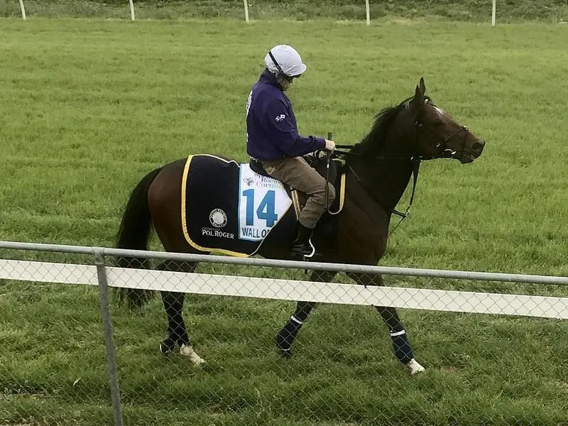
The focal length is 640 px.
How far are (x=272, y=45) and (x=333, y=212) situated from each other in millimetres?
16254

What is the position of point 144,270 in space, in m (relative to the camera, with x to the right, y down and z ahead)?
(-0.87, 0.36, 3.97)

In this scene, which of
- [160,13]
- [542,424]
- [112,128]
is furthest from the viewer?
[160,13]

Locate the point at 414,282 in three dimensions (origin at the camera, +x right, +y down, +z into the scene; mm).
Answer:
(1339, 711, 6570)

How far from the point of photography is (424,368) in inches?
203

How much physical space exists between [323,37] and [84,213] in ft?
49.7

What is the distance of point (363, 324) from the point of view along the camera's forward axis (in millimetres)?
5734

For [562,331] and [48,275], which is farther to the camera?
[562,331]

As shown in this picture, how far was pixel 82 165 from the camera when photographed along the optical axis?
34.1 ft

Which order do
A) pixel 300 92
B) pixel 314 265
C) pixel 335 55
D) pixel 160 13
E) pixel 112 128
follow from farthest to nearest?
1. pixel 160 13
2. pixel 335 55
3. pixel 300 92
4. pixel 112 128
5. pixel 314 265

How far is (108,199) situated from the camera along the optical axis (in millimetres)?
8820

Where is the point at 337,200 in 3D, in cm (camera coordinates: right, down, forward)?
(44, -10, 526)

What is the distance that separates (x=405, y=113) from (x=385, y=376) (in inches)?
83.3

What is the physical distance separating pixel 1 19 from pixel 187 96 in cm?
1324

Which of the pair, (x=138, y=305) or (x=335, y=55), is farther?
(x=335, y=55)

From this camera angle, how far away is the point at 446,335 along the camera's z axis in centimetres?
565

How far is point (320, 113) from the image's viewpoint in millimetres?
13695

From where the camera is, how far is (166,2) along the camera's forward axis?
110ft

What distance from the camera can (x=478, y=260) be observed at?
23.2 ft

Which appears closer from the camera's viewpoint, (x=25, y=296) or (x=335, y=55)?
(x=25, y=296)

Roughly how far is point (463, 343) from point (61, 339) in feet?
11.5

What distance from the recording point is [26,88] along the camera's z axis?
15648mm

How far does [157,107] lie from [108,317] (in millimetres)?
10817
